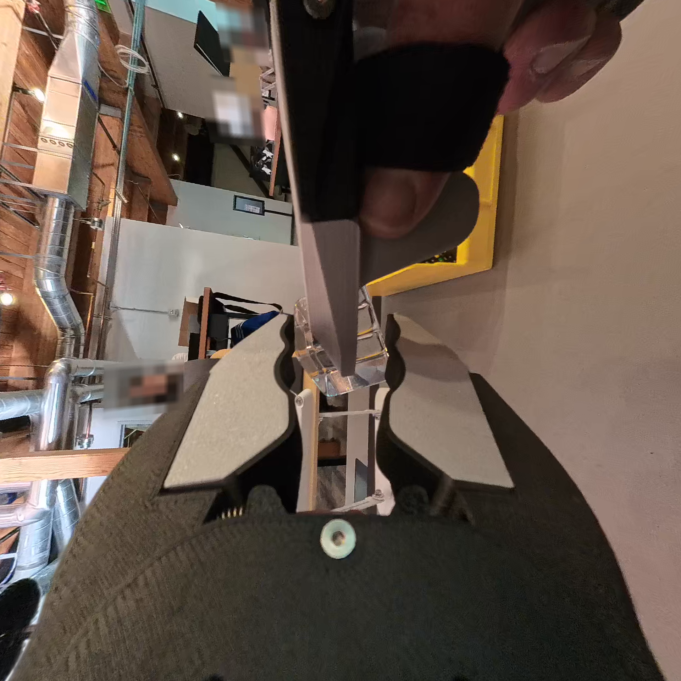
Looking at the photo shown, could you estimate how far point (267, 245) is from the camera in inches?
190.59

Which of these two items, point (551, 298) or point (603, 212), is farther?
point (551, 298)

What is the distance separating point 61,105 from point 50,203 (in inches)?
37.08

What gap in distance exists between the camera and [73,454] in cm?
226.4

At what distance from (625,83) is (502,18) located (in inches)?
9.88

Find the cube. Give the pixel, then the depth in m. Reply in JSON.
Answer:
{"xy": [370, 342], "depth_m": 0.123}

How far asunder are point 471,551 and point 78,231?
466.9 centimetres

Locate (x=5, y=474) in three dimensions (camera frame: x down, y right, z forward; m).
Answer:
(0.998, -2.488, 2.125)

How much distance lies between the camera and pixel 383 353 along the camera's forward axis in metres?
0.126

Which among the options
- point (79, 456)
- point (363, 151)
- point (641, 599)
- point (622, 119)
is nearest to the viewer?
point (363, 151)

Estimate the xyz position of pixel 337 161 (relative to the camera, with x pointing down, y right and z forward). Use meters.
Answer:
(-0.040, -0.001, 0.064)

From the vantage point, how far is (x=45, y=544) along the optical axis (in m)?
2.616

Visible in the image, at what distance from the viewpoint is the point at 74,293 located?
3.360 m

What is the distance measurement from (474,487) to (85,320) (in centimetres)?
462.4

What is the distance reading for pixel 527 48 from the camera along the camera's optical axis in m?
0.080

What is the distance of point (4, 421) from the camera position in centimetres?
276.5

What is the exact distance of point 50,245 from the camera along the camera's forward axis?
8.512 ft

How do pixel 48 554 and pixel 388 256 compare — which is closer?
pixel 388 256
